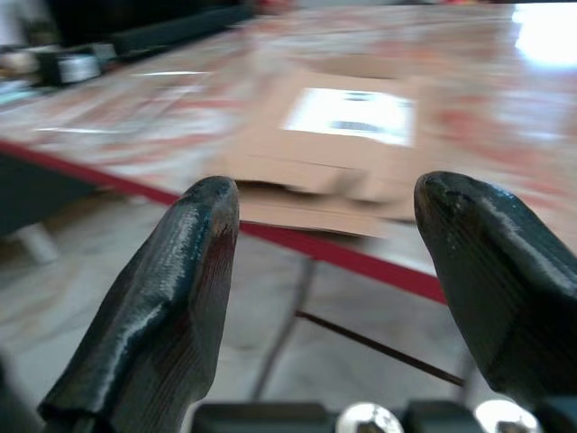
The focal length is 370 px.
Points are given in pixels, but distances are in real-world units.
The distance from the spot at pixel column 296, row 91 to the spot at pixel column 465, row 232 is 32cm.
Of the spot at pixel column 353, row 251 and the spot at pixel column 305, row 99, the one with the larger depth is the spot at pixel column 305, row 99.
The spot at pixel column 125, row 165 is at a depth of 32cm.
